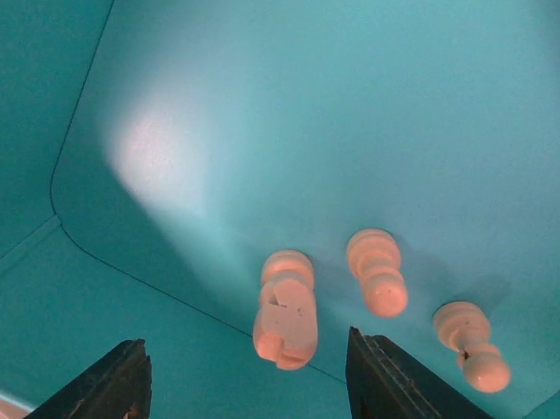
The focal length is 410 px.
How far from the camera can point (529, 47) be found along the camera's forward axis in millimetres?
105

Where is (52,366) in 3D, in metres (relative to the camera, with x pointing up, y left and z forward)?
(-0.041, 0.060, 0.102)

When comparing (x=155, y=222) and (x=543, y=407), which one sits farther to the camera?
(x=543, y=407)

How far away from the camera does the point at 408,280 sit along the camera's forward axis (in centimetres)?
13.3

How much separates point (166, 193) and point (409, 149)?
7.2 cm

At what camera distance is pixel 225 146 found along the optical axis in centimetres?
11.7

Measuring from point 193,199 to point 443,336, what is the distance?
91 mm

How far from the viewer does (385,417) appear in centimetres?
7.7

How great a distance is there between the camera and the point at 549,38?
10.4 cm

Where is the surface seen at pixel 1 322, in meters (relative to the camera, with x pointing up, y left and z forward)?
(-0.030, 0.074, 0.102)

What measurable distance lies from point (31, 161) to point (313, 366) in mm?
115

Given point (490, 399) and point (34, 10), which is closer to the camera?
point (34, 10)

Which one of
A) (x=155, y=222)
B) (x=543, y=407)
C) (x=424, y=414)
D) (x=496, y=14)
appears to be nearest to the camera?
(x=424, y=414)

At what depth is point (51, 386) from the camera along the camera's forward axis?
99mm

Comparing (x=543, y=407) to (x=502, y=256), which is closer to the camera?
(x=502, y=256)

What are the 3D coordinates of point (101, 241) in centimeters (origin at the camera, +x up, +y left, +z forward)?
(-1.1, 5.9, 13.1)

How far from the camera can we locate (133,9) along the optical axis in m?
0.103

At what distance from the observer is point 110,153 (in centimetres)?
11.8

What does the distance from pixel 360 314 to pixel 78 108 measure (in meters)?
0.109

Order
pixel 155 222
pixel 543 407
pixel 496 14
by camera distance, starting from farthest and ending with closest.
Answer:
1. pixel 543 407
2. pixel 155 222
3. pixel 496 14

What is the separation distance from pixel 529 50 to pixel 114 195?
12.0 centimetres

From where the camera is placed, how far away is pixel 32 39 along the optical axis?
7.8 cm

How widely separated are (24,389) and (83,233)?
51mm
